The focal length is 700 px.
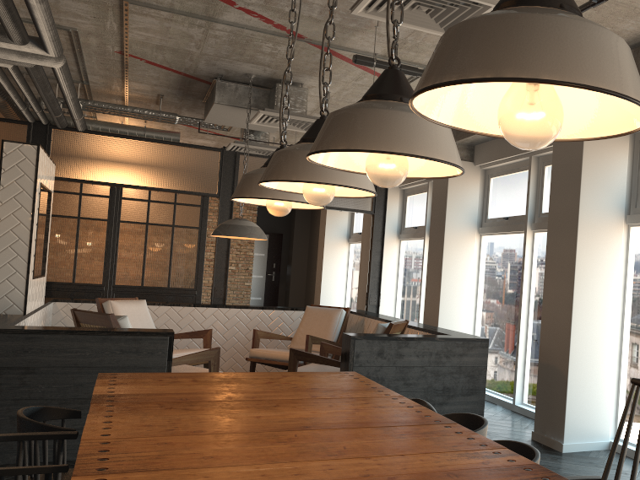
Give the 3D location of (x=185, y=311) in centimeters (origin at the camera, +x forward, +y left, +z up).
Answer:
(855, 143, -81)

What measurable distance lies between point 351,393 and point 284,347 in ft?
19.0

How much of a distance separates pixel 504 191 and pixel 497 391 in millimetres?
2214

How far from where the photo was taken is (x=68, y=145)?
357 inches

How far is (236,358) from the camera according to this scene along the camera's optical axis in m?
8.66

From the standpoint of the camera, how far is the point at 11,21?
16.6 feet

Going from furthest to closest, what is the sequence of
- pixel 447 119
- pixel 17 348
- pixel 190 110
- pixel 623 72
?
pixel 190 110
pixel 17 348
pixel 447 119
pixel 623 72

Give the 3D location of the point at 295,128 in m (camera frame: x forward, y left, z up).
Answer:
(7.48, 0.21, 1.12)

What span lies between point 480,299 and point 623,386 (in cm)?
284

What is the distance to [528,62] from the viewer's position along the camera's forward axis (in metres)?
0.85

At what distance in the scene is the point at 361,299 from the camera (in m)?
10.8

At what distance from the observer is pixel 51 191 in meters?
7.24

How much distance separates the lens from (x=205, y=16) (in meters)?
5.63

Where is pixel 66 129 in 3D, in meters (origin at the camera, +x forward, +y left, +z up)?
(9.04, 2.72, 1.23)

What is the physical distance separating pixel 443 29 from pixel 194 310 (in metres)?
5.37

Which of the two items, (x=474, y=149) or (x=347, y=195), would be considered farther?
(x=474, y=149)

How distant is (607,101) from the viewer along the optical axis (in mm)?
1072

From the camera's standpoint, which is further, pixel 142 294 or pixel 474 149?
pixel 142 294

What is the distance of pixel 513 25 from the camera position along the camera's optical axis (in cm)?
88

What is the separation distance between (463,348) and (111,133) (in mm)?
5352

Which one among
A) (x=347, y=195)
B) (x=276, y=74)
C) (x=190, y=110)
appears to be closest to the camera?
(x=347, y=195)

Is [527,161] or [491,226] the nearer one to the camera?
[527,161]

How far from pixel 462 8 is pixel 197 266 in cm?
726
